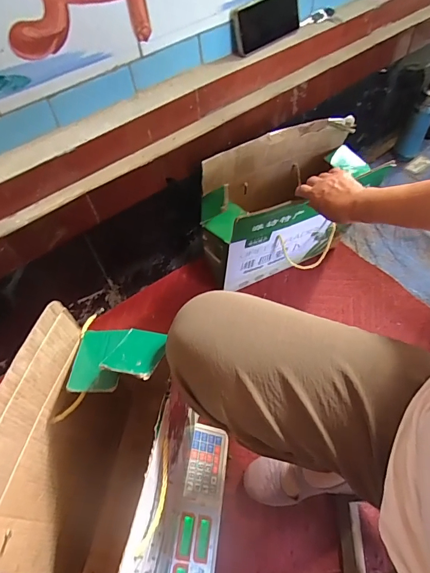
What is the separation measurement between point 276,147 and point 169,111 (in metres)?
0.229

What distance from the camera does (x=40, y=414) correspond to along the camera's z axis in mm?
461

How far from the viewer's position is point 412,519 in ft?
1.100

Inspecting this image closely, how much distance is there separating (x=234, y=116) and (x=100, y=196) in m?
0.306

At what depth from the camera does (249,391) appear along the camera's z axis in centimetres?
39.3

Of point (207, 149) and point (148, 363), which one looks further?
point (207, 149)

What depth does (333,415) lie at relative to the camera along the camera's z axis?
403 millimetres

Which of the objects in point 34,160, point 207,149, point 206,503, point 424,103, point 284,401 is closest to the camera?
point 284,401

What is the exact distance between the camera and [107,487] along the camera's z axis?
66.6 centimetres

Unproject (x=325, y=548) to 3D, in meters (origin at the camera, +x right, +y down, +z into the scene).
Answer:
(0.190, 0.449, 0.650)

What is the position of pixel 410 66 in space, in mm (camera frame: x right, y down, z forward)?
(597, -670, 1153)

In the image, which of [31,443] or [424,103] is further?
[424,103]

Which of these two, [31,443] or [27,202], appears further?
[27,202]

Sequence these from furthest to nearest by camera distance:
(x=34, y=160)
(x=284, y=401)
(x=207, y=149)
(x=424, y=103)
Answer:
1. (x=424, y=103)
2. (x=207, y=149)
3. (x=34, y=160)
4. (x=284, y=401)

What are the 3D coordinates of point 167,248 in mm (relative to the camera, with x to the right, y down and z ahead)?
(-114, -91, 910)

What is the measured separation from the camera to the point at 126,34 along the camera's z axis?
58.2cm

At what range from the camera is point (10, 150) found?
57.8 cm

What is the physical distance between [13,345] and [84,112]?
0.494m

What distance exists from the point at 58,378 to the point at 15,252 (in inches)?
9.88

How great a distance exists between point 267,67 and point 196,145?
0.689 ft

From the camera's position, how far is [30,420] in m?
0.437

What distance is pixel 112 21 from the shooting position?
0.557 metres

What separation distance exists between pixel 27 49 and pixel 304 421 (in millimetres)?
597
